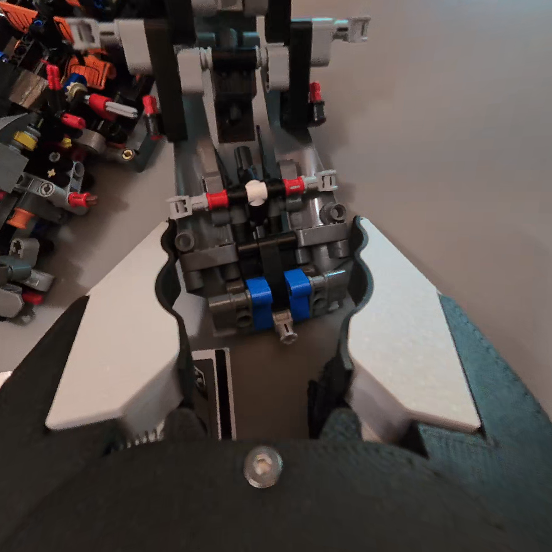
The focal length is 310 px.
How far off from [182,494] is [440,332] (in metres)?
0.065

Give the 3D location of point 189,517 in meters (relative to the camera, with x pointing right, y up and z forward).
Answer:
(-0.012, -0.033, 0.047)

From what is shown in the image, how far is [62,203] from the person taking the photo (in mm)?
139

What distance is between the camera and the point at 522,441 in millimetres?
60

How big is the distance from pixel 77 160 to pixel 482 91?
214mm

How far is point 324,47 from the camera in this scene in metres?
0.108

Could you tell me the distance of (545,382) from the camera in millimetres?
138

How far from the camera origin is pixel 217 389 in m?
0.143

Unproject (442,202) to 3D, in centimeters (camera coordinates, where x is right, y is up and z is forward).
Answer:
(8.0, 3.7, 15.1)

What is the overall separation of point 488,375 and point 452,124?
0.452ft

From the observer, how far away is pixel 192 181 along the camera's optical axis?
0.128m

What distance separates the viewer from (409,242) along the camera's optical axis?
0.149m

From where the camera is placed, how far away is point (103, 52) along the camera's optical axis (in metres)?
0.145

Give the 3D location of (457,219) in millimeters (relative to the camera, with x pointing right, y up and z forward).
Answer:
(86, 28, 149)

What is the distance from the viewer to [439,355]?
0.075m

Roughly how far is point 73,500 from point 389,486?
1.85 inches

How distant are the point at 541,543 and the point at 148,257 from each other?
0.106m
